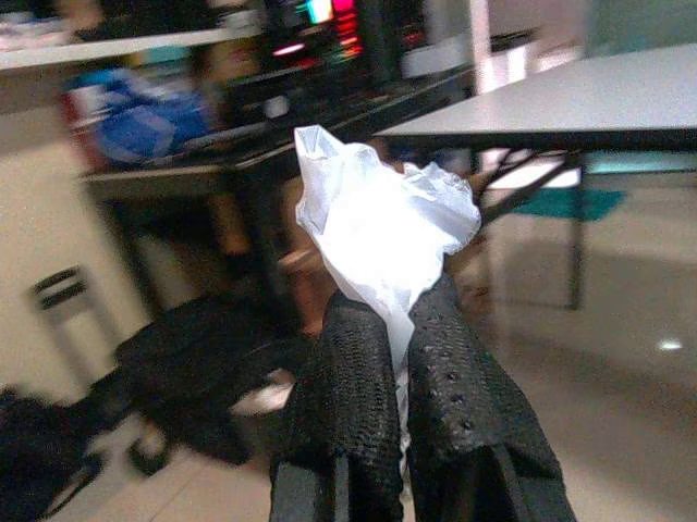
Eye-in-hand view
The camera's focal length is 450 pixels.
Between the point at <141, 461> and the point at <159, 435>, how far is it, in centimetres? Tell me briefly.
Close to 6.8 centimeters.
How far off is the point at <433, 389> from whoever took this picture, in centimetres? Answer in a sentence.
I'd estimate 6.2 centimeters.
In this picture, how far from the camera is the point at <278, 362>, in centimetres? Tell me briefly.
Roughly 98.6 centimeters.
Estimate how far from the lens the point at <294, 299> is. [centimetres] Tell me briefly.
About 97.7 centimeters from the camera.
How far does the camera sit from the point at <159, 435>, in centimetres? Tell me briefly.
Close to 106.9 centimeters.
Which is farther away in this picture, the point at <443, 215> or the point at <141, 461>? Answer in a sentence.
It would be the point at <141, 461>.
Is the point at <363, 347> out past 10 centimeters from the camera? Return a boolean.
false
